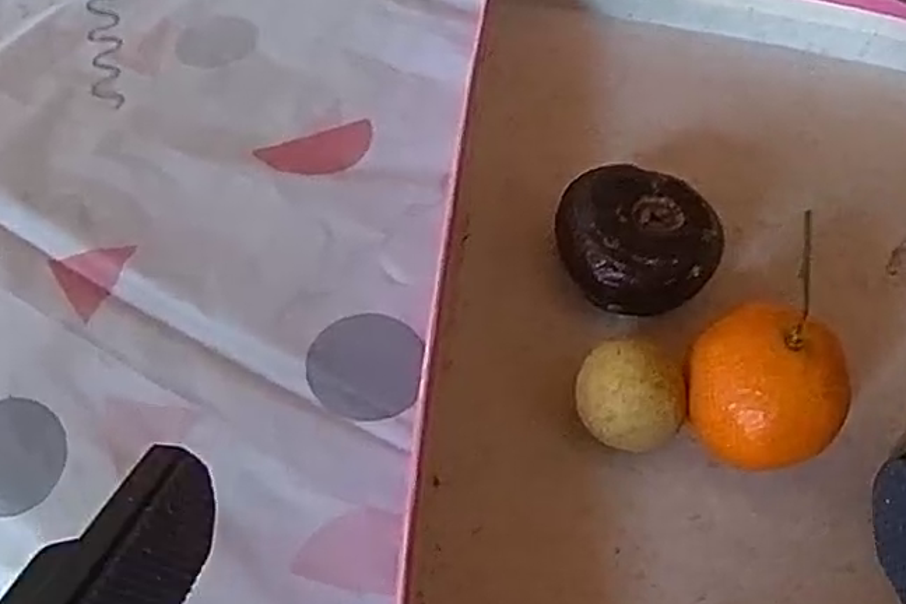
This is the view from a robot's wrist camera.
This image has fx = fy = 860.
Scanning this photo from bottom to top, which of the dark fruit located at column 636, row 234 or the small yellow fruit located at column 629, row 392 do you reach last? the dark fruit
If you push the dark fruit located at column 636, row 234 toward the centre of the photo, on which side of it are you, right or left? right
